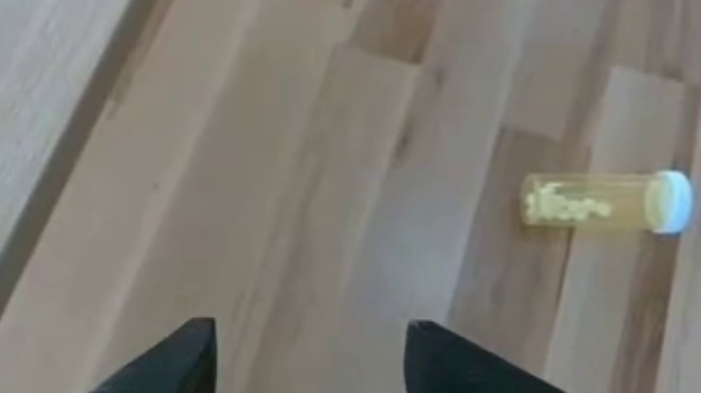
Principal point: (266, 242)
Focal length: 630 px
What move, in m along the camera axes (x right, y down, z forward), would bring the gripper's fingertips exactly to the yellowish bottle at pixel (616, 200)? (0.148, -0.038, 0.171)
